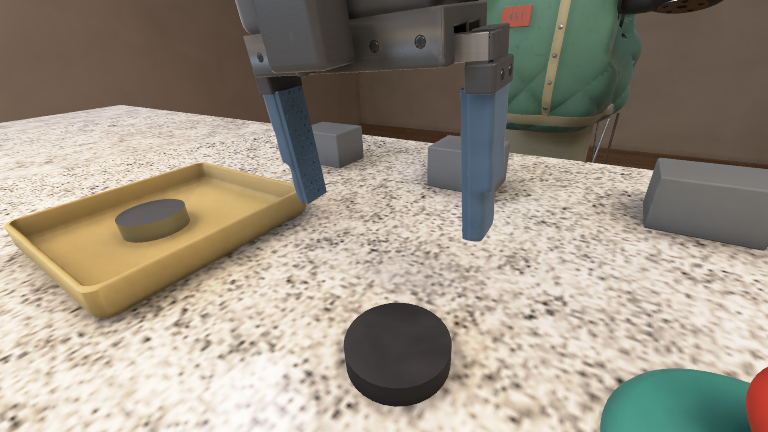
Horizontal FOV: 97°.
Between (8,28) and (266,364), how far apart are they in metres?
3.08

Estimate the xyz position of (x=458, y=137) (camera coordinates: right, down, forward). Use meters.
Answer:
(0.094, -0.099, 0.427)

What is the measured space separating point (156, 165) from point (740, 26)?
4.06m

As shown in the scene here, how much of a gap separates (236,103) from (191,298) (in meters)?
3.54

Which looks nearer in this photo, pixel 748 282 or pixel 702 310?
pixel 702 310

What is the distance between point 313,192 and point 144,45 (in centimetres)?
323.5

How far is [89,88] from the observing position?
7.831ft

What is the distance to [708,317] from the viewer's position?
212 mm

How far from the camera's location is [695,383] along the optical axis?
161 mm

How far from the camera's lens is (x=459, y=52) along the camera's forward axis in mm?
129

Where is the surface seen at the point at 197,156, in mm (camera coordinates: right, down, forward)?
(-321, -102, 582)

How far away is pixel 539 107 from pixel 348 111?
13.929 feet

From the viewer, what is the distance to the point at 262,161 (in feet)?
1.77

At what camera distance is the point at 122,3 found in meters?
2.44

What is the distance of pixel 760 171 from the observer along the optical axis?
0.29m

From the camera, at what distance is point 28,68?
212.3 centimetres

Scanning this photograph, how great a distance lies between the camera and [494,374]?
0.18 meters

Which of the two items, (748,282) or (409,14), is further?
(748,282)

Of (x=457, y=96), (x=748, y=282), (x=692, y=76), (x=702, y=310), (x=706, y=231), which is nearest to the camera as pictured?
(x=702, y=310)

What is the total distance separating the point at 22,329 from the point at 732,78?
4218mm

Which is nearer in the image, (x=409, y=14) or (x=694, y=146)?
(x=409, y=14)

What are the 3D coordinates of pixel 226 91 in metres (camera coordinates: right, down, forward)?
(-1.498, -1.184, 3.220)

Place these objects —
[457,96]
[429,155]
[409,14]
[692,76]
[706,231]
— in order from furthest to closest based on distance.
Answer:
[457,96]
[692,76]
[429,155]
[706,231]
[409,14]
